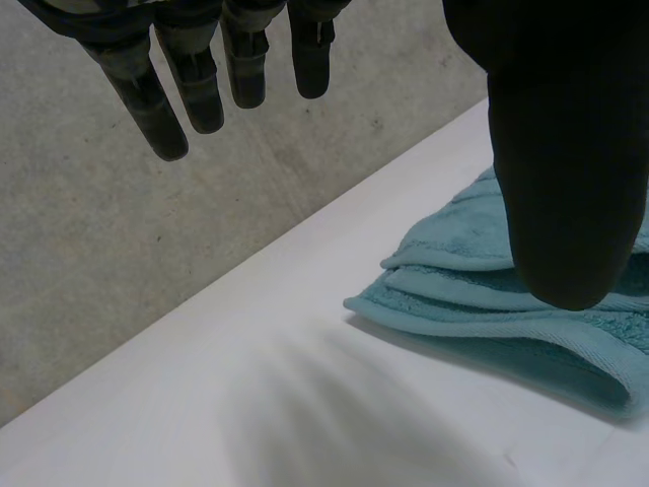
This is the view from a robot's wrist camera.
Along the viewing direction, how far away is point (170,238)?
589 millimetres.

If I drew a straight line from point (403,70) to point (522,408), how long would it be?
687 millimetres.

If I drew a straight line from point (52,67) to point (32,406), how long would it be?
447 millimetres.

